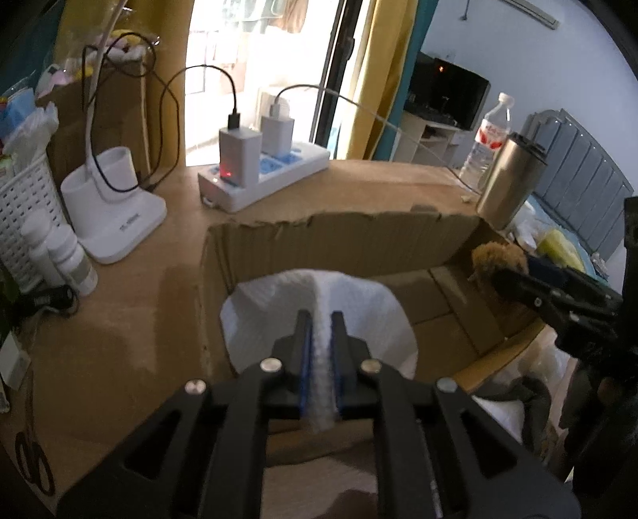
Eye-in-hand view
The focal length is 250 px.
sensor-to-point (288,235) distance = 15.5 centimeters
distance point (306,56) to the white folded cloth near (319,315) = 165.0 centimeters
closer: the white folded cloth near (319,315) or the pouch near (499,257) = the white folded cloth
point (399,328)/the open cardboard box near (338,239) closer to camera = point (399,328)
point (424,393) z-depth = 6.4 centimeters
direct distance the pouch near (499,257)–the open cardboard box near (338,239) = 11.8 centimeters
